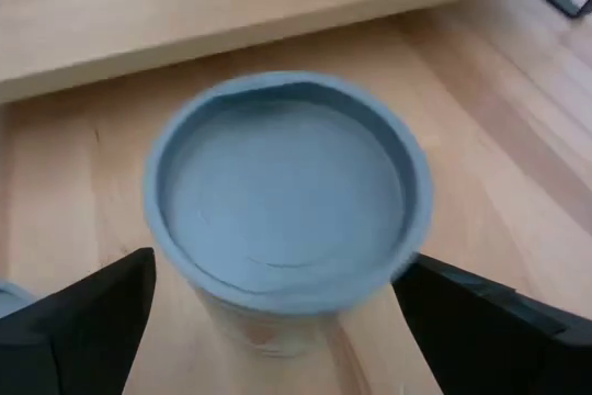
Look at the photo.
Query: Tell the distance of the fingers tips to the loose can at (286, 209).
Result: 1.1 in
